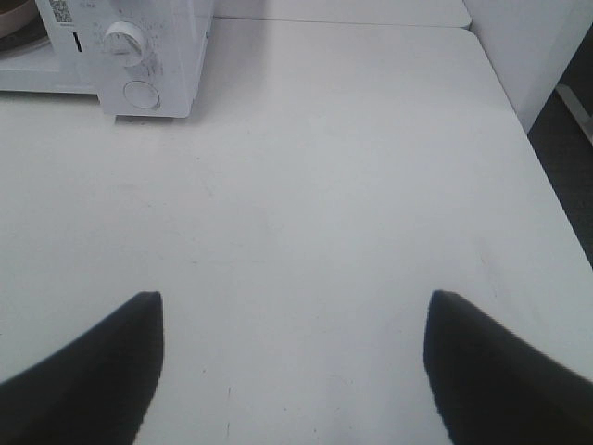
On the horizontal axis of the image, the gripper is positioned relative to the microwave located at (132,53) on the right.
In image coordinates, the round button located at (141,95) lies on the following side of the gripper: left.
